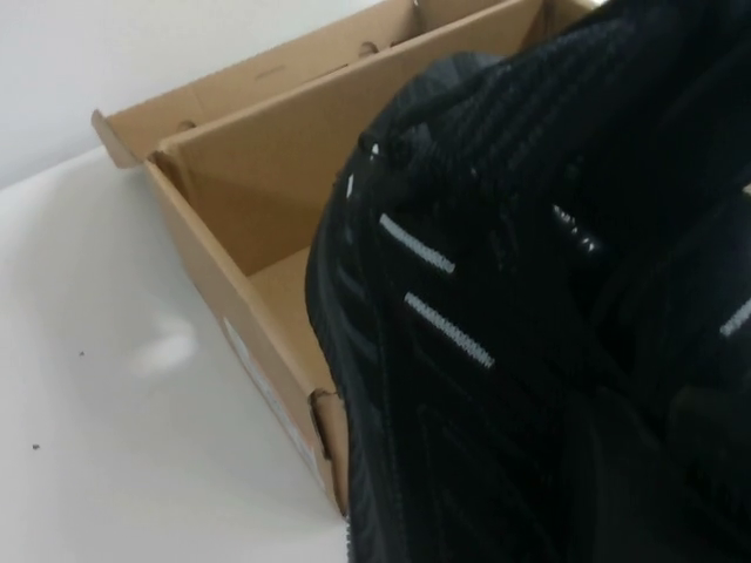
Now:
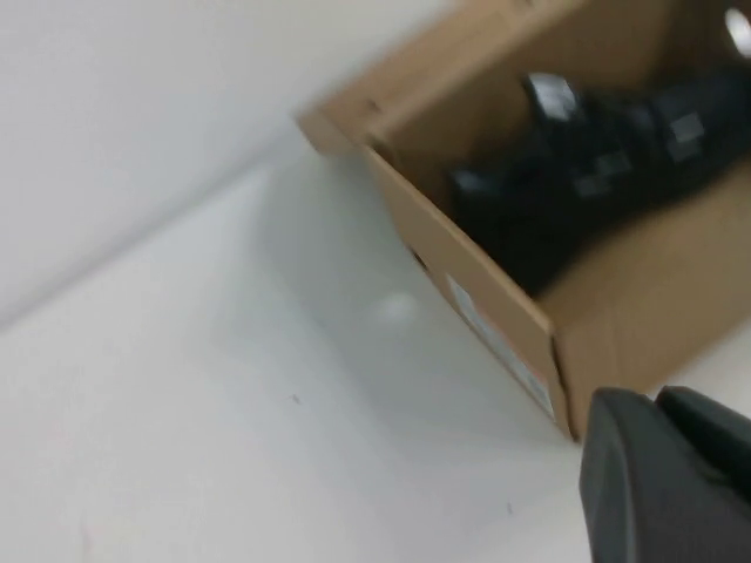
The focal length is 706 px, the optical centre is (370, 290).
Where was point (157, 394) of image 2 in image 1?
out of view
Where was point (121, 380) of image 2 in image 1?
out of view
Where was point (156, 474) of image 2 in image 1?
out of view
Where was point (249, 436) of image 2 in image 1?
out of view
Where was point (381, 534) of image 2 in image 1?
out of view
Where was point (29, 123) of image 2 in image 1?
out of view
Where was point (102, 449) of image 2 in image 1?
out of view
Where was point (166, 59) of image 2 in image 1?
out of view
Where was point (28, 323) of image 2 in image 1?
out of view
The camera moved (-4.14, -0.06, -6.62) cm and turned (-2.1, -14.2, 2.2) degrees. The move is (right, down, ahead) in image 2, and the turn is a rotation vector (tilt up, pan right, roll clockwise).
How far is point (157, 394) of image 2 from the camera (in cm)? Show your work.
Match in image 1: out of view, so can't triangulate
Depth ~ 63.0 cm
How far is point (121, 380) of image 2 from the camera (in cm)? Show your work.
Match in image 1: out of view, so can't triangulate
Depth ~ 65.6 cm
